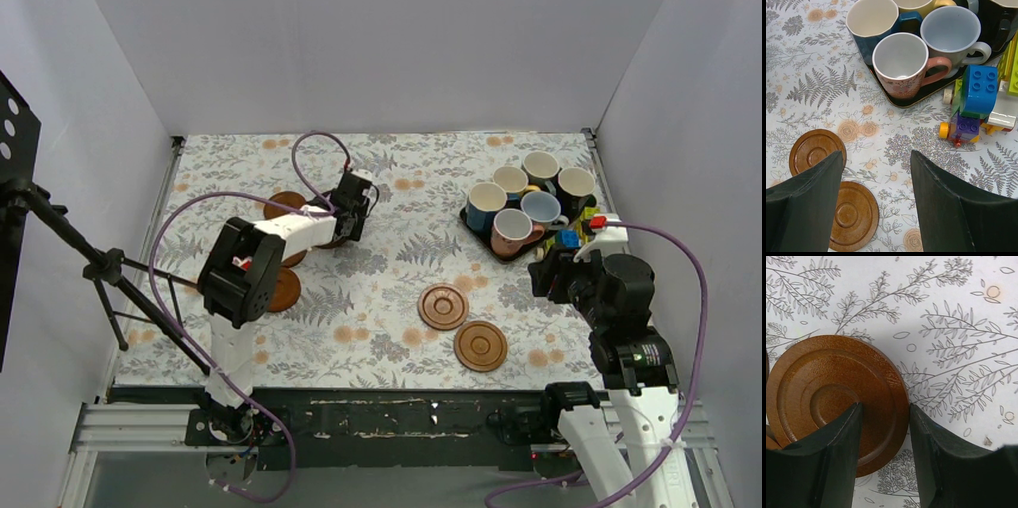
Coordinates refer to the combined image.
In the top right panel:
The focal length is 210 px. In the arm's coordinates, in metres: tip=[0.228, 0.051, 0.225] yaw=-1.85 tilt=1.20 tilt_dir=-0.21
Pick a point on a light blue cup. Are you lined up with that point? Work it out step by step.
Light blue cup: pixel (948, 29)
Going straight down, the gripper lands at: (900, 179)
Error right in the image ~ 0.091 m
Error up in the image ~ 0.224 m
Image right, in the arm's axes = (cos(yaw), sin(yaw)) = (cos(-1.85), sin(-1.85)) = (-0.276, -0.961)
Image up, in the arm's axes = (-sin(yaw), cos(yaw)) = (0.961, -0.276)
Move = error right * image right + error up * image up = 0.091 * (-0.276, -0.961) + 0.224 * (0.961, -0.276) = (0.190, -0.149) m
New position = tip + move = (0.228, 0.051) + (0.190, -0.149) = (0.418, -0.098) m
Distance to move = sqrt(0.190**2 + (-0.149)**2) = 0.241 m
Lined up (within 0.02 m)? 0.241 >= 0.02, so no
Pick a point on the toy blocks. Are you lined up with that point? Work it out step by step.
Toy blocks: pixel (980, 89)
Going straight down, the gripper lands at: (900, 179)
Error right in the image ~ 0.108 m
Error up in the image ~ 0.091 m
Image right, in the arm's axes = (cos(yaw), sin(yaw)) = (cos(-1.85), sin(-1.85)) = (-0.276, -0.961)
Image up, in the arm's axes = (-sin(yaw), cos(yaw)) = (0.961, -0.276)
Move = error right * image right + error up * image up = 0.108 * (-0.276, -0.961) + 0.091 * (0.961, -0.276) = (0.058, -0.129) m
New position = tip + move = (0.228, 0.051) + (0.058, -0.129) = (0.286, -0.078) m
Distance to move = sqrt(0.058**2 + (-0.129)**2) = 0.141 m
Lined up (within 0.02 m)? 0.141 >= 0.02, so no
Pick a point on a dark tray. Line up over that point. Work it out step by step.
Dark tray: pixel (921, 94)
Going straight down, the gripper lands at: (900, 179)
Error right in the image ~ 0.043 m
Error up in the image ~ 0.140 m
Image right, in the arm's axes = (cos(yaw), sin(yaw)) = (cos(-1.85), sin(-1.85)) = (-0.276, -0.961)
Image up, in the arm's axes = (-sin(yaw), cos(yaw)) = (0.961, -0.276)
Move = error right * image right + error up * image up = 0.043 * (-0.276, -0.961) + 0.140 * (0.961, -0.276) = (0.123, -0.080) m
New position = tip + move = (0.228, 0.051) + (0.123, -0.080) = (0.351, -0.029) m
Distance to move = sqrt(0.123**2 + (-0.080)**2) = 0.147 m
Lined up before moving (within 0.02 m)? 0.147 >= 0.02, so no
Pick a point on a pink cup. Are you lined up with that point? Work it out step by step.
Pink cup: pixel (900, 57)
Going straight down, the gripper lands at: (900, 179)
Error right in the image ~ 0.012 m
Error up in the image ~ 0.181 m
Image right, in the arm's axes = (cos(yaw), sin(yaw)) = (cos(-1.85), sin(-1.85)) = (-0.276, -0.961)
Image up, in the arm's axes = (-sin(yaw), cos(yaw)) = (0.961, -0.276)
Move = error right * image right + error up * image up = 0.012 * (-0.276, -0.961) + 0.181 * (0.961, -0.276) = (0.171, -0.061) m
New position = tip + move = (0.228, 0.051) + (0.171, -0.061) = (0.399, -0.010) m
Distance to move = sqrt(0.171**2 + (-0.061)**2) = 0.182 m
Lined up (within 0.02 m)? 0.182 >= 0.02, so no
